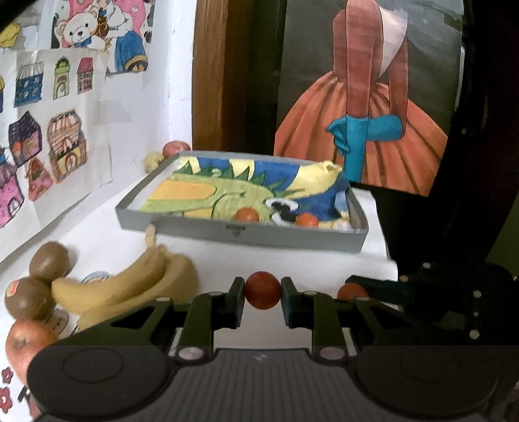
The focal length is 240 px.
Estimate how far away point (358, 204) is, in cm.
34.5
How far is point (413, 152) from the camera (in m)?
0.664
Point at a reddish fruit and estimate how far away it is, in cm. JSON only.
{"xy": [350, 291], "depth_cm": 16.9}
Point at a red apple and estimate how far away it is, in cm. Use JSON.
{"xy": [174, 147], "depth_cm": 50.4}
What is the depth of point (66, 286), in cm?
18.5
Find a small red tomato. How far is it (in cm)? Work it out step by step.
Location: (305, 218)
Opposite edges: (296, 218), (318, 220)
Size in pixels = sqrt((318 - 296)^2 + (220 - 218)^2) = 22 px
Actual size ≈ 3.2 cm
Depth = focal length * actual size / size in pixels = 240 * 3.2 / 22 = 34.9 cm
